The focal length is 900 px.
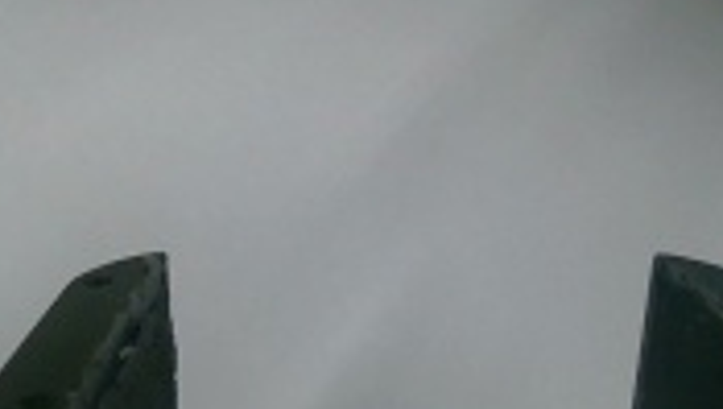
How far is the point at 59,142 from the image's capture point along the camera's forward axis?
0.216m

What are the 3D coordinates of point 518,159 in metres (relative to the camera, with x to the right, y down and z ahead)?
(0.041, -0.012, 0.240)

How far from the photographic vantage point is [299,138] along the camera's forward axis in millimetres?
231

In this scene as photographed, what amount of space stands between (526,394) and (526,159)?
0.069m

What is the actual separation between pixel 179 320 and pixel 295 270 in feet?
0.096

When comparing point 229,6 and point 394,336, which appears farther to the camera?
point 229,6

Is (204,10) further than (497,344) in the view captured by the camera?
Yes

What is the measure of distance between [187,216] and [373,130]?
0.056 metres

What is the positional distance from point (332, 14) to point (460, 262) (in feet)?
0.289

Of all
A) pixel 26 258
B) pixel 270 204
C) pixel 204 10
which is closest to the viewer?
pixel 26 258

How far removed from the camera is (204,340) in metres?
0.191

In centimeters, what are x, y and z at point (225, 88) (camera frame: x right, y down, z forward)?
(-3.6, -3.0, 23.7)

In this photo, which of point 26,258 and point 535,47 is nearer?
point 26,258

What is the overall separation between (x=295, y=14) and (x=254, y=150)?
5.3 centimetres

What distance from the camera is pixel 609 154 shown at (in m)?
0.248

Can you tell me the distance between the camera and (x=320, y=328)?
0.198 metres

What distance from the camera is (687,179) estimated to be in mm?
247

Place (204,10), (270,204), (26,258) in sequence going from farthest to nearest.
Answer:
(204,10) → (270,204) → (26,258)

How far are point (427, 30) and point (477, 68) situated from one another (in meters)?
0.019

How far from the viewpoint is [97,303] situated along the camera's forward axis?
87 millimetres

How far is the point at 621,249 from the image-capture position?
22.8 cm

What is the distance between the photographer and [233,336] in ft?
0.633

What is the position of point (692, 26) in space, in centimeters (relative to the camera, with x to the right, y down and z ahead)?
(10.3, -5.5, 28.8)
